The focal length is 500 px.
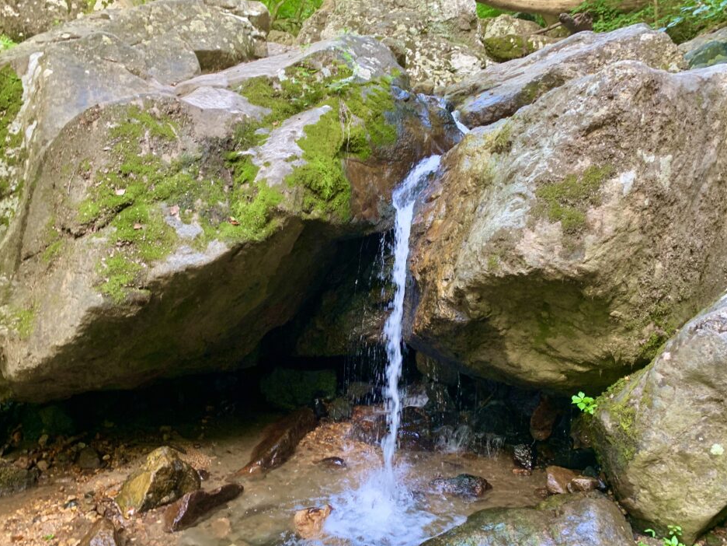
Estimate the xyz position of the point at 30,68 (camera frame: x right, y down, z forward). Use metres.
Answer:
(-3.16, -1.95, 4.77)

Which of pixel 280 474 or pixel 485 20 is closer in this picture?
pixel 280 474

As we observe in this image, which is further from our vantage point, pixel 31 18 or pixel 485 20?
pixel 485 20

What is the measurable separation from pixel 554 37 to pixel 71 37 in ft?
31.2

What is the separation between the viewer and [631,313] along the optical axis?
359 centimetres

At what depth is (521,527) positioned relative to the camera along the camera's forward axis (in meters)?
3.32

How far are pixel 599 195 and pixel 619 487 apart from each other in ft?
6.66

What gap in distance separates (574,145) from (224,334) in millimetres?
3716

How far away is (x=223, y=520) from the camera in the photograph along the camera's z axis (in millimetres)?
4237

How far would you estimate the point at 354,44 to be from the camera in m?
5.91

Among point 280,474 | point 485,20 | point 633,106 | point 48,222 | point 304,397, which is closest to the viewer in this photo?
point 633,106

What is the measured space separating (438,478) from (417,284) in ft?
6.29

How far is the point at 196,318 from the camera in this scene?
455cm

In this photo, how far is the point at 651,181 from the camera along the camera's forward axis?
137 inches

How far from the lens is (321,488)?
4818 millimetres

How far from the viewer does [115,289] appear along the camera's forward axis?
3751 millimetres

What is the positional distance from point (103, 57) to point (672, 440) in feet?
19.1

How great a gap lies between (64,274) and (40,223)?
63 centimetres

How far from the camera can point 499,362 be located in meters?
4.20

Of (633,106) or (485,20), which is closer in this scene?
(633,106)

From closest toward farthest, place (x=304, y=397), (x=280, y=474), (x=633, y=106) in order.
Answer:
(x=633, y=106), (x=280, y=474), (x=304, y=397)

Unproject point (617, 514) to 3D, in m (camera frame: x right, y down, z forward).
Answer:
(1.70, 1.61, 3.31)

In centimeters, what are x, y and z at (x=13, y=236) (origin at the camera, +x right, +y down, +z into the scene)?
(-299, -31, 430)
